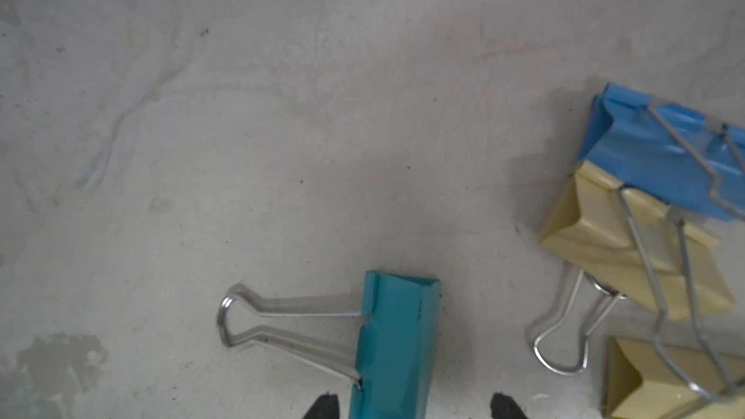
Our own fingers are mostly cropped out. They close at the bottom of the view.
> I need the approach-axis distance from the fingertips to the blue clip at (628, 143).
Around 3 centimetres to go.
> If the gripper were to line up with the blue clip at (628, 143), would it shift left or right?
Pretty sure it's right.
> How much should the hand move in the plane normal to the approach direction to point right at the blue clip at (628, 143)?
Go 6 centimetres to the right and 7 centimetres up.
